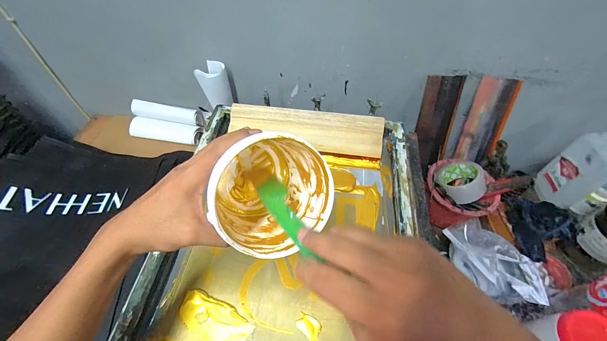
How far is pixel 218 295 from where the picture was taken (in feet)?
1.491

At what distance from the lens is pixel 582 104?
69.0cm

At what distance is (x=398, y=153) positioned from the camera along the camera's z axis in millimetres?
586

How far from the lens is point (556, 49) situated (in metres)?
0.590

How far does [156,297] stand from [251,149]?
31.3cm

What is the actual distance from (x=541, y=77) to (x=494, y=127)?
0.459 feet

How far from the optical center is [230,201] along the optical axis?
1.200 ft

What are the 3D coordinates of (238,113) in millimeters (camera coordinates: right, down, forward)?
(-153, -133, 630)

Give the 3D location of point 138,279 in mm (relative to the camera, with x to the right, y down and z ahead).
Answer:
(-266, 176, 431)

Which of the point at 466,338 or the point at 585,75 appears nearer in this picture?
the point at 466,338

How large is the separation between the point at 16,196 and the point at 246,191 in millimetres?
660

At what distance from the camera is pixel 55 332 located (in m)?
0.236

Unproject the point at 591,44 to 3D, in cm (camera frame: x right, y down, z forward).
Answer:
(60.6, -26.6, 57.9)

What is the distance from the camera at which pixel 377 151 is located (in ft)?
1.970

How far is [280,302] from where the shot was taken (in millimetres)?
449

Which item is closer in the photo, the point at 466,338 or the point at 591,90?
the point at 466,338

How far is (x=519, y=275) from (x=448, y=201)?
0.203m

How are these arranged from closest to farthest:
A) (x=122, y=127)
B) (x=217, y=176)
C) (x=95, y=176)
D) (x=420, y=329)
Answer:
(x=420, y=329) < (x=217, y=176) < (x=95, y=176) < (x=122, y=127)

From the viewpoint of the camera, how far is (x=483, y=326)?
0.165 m

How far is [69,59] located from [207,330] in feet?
3.151

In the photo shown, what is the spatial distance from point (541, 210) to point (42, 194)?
3.890 feet

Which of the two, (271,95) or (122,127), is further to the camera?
(122,127)

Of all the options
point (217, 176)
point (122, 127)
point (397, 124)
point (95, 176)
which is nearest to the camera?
point (217, 176)
